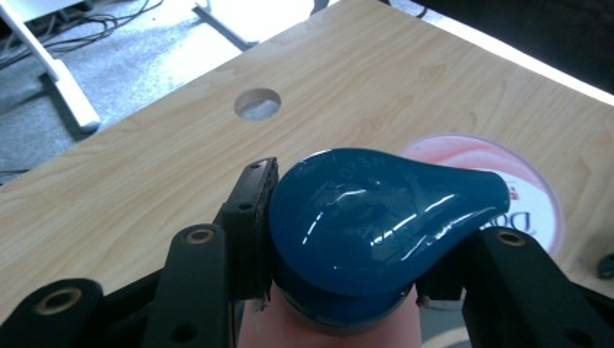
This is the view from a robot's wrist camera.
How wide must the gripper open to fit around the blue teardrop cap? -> approximately 4.7 cm
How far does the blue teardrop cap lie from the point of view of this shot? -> approximately 7.4 cm
